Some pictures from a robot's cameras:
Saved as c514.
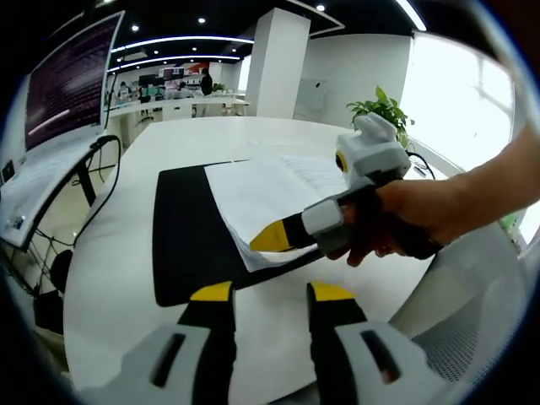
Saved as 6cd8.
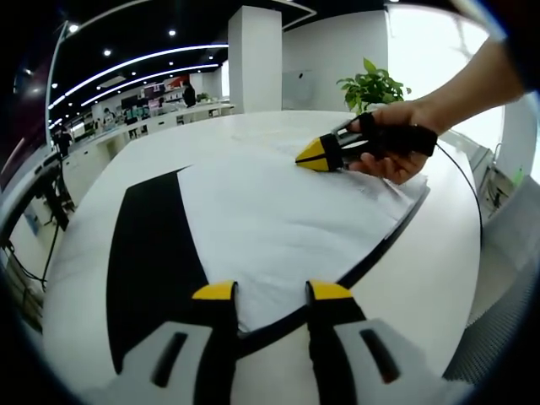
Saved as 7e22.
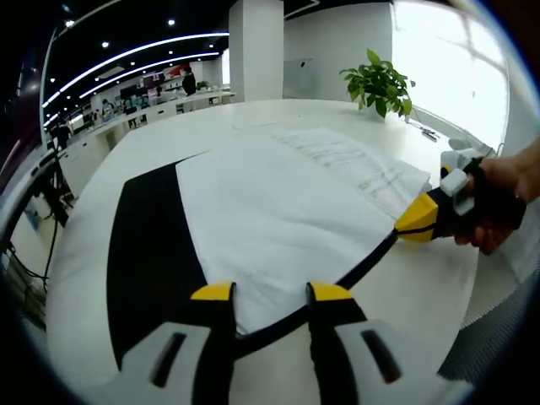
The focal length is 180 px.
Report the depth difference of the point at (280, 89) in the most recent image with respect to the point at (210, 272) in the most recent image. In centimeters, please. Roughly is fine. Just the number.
253
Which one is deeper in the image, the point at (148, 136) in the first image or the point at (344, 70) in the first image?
point at (344, 70) in the first image
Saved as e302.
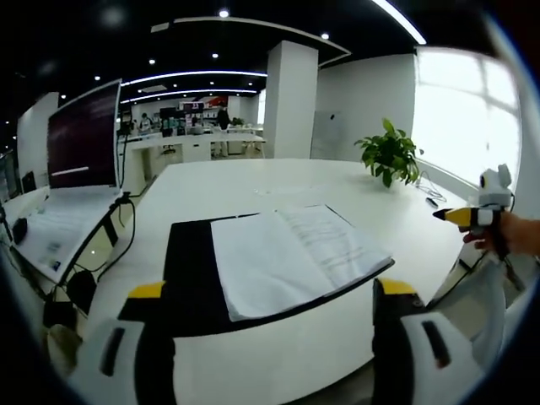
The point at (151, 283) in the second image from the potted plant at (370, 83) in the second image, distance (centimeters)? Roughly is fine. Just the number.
103
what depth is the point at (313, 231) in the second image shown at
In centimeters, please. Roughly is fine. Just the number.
16
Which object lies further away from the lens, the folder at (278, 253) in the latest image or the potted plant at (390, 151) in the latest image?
potted plant
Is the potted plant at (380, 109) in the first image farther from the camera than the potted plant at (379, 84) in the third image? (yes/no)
Yes.
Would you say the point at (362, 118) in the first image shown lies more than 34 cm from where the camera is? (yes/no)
No.
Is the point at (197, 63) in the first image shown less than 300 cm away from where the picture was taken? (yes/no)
No.
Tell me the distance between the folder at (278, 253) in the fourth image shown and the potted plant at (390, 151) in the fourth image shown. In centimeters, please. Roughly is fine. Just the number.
84
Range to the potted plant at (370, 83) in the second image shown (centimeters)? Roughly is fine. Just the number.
64
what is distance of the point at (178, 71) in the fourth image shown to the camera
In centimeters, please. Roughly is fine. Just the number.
336
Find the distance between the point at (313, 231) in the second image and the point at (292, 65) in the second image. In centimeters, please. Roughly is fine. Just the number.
400
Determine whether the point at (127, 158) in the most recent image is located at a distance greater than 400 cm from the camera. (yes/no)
No.
